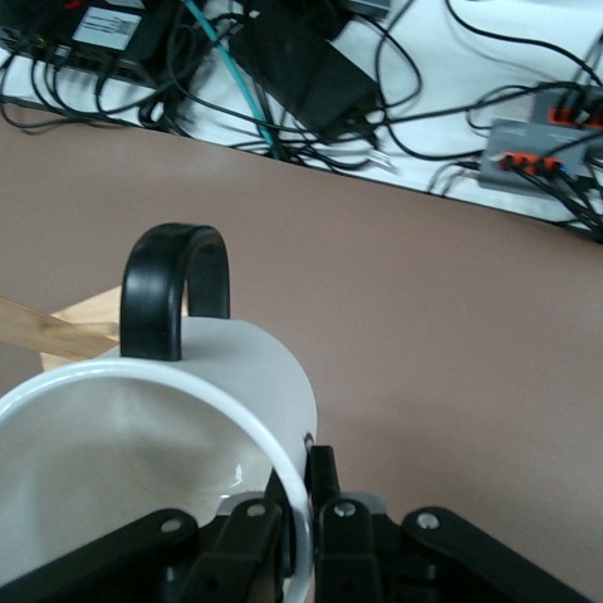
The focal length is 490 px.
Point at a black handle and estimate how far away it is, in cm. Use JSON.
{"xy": [175, 289], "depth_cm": 12.2}
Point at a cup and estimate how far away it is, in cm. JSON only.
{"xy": [121, 466], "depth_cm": 17.8}
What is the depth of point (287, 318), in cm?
49.2
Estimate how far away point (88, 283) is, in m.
0.530
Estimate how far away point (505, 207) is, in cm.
51.5
